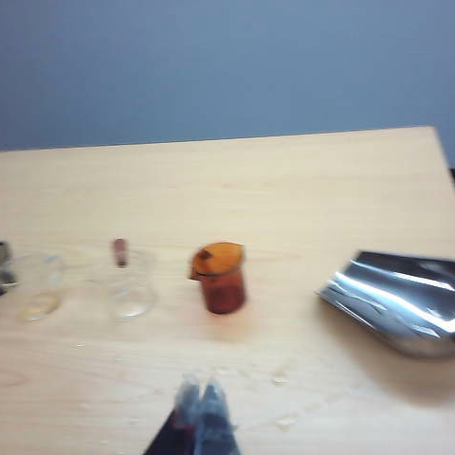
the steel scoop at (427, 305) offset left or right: right: 178mm
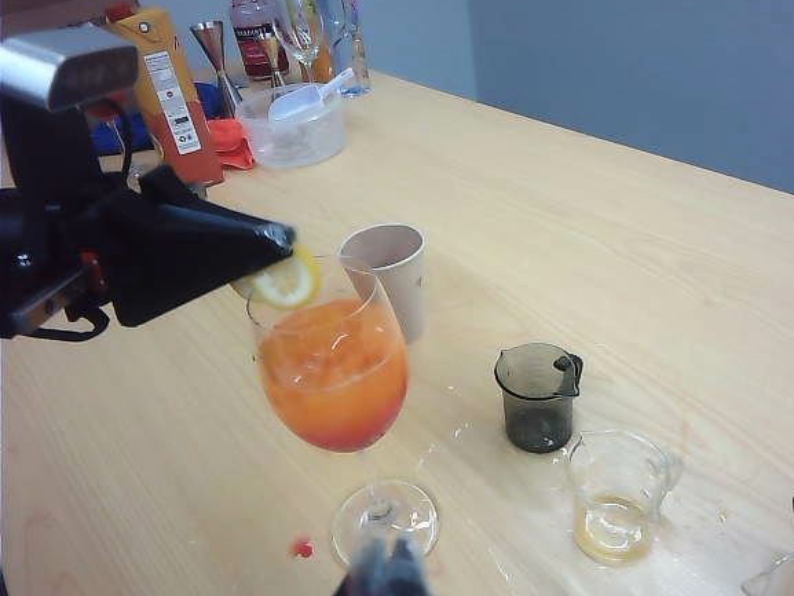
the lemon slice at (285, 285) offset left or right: left: 79mm
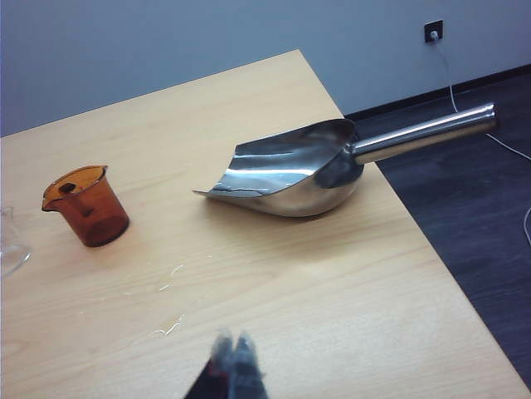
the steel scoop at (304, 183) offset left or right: right: 31mm
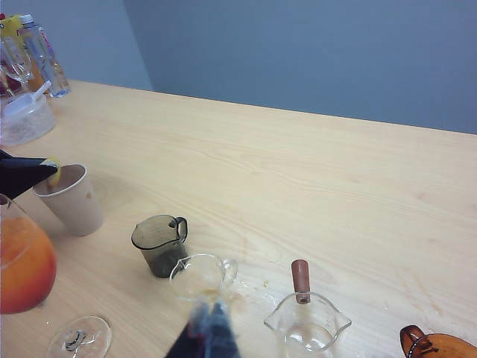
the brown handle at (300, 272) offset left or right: right: 66mm
